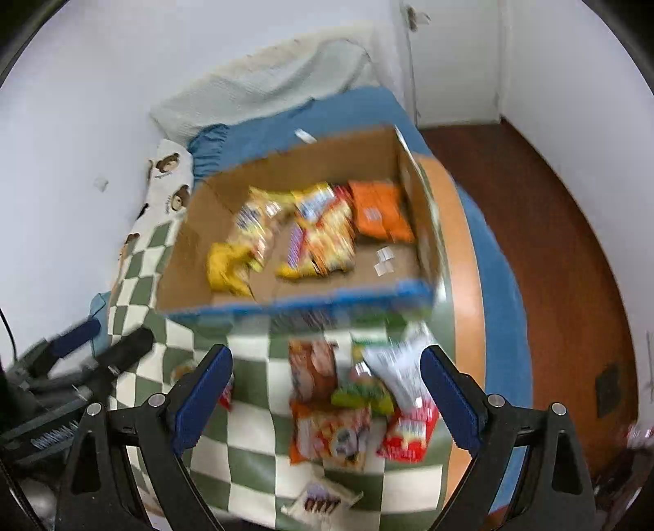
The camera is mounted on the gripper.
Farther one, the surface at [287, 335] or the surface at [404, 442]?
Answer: The surface at [287, 335]
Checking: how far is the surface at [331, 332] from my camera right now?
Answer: 30.9 cm
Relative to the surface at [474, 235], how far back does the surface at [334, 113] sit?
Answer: 87.8 cm
